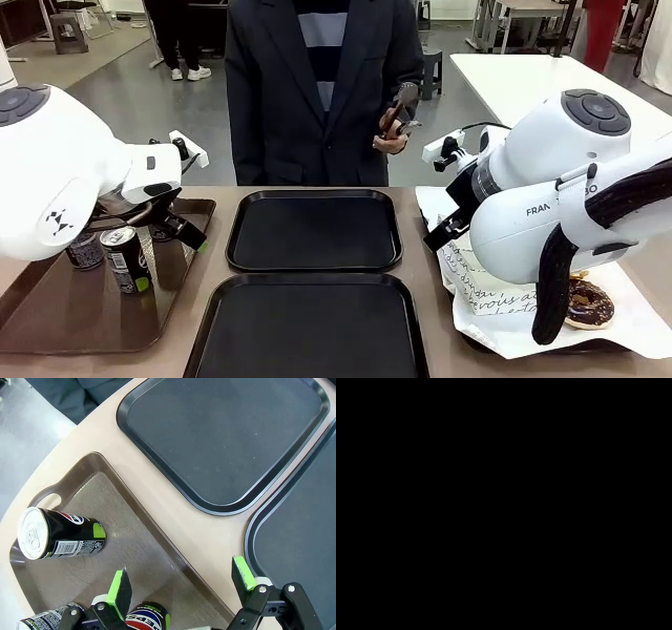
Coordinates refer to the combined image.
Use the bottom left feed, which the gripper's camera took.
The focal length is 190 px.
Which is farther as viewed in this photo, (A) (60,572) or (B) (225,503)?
(A) (60,572)

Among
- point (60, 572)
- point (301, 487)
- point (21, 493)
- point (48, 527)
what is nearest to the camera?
point (48, 527)

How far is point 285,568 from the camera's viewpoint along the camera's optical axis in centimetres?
21.2

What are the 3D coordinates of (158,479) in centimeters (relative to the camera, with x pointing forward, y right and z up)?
(26.0, -1.3, 3.8)

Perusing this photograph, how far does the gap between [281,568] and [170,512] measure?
169mm

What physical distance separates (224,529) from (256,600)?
162 millimetres

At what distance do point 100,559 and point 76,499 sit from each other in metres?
0.100

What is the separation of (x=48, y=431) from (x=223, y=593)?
1.414 m

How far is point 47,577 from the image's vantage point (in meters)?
0.272

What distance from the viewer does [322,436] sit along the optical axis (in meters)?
0.222

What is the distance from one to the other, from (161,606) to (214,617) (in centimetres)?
7.2

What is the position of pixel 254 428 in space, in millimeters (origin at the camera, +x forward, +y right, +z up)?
(243, 127, 114)

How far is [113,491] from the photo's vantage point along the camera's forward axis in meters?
0.267

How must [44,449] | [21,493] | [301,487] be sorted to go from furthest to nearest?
[44,449] → [21,493] → [301,487]

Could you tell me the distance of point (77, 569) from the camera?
10.30 inches

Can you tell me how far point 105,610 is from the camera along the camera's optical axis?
0.084 m

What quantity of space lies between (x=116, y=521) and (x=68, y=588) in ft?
0.474

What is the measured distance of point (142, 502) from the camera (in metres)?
0.259

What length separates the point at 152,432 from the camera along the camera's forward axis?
0.270 meters

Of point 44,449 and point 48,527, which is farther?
point 44,449

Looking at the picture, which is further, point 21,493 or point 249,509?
point 21,493

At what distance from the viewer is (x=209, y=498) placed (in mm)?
243

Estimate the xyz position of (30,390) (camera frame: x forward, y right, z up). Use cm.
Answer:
(123.8, -132.9, 112.1)
